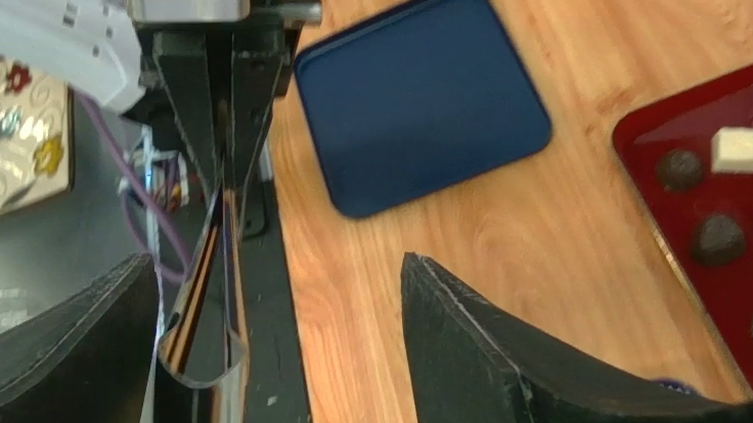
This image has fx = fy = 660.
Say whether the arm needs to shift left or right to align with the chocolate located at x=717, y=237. right
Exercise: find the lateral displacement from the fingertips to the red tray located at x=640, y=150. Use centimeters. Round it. right: 27 centimeters
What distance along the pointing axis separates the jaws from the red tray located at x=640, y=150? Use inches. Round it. 10 inches
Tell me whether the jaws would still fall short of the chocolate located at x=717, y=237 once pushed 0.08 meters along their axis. yes
